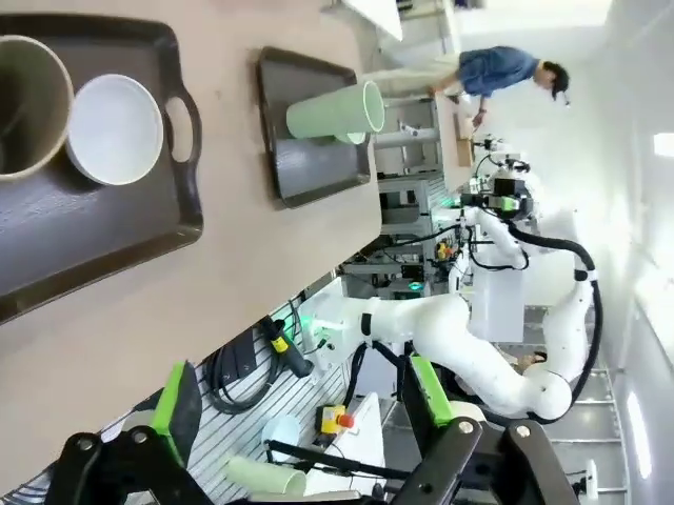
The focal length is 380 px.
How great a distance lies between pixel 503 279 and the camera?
241.1cm

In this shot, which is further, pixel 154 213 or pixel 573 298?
pixel 573 298

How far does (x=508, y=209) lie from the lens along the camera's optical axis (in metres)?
0.75

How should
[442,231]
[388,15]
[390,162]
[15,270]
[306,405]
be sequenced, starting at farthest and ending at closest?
1. [390,162]
2. [442,231]
3. [388,15]
4. [306,405]
5. [15,270]

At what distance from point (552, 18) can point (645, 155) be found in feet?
5.59

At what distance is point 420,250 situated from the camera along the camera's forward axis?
2514 mm

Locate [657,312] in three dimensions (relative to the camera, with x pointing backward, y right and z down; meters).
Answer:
(-2.658, 3.148, 0.504)

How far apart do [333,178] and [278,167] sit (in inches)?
7.96

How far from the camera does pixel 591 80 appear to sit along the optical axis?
3.44 meters

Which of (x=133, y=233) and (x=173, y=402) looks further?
(x=133, y=233)

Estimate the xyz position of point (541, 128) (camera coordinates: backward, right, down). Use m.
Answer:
(-4.119, 2.690, -1.664)

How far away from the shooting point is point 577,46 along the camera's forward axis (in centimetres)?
316.0

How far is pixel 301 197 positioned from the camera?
69.8cm

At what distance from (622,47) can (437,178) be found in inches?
112.52

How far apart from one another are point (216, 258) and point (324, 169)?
1.154ft

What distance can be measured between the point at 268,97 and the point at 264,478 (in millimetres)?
700

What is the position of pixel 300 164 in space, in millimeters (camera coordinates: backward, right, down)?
(-698, -53, -179)

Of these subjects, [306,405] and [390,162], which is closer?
[306,405]

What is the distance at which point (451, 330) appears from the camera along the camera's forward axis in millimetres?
835

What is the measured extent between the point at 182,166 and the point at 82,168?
16.7 cm

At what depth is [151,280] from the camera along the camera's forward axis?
428 millimetres

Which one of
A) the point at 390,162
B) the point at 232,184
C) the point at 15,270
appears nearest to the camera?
the point at 15,270

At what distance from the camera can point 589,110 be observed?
3.64 m
